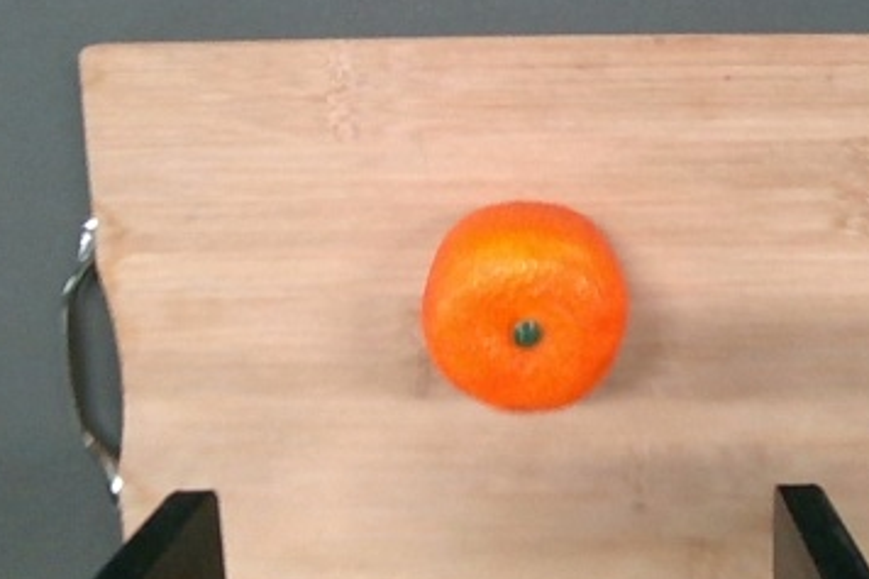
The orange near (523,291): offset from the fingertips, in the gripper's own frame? left by 0.1cm, up by 2.1cm and forward by 12.3cm
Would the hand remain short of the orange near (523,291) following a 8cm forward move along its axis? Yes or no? yes
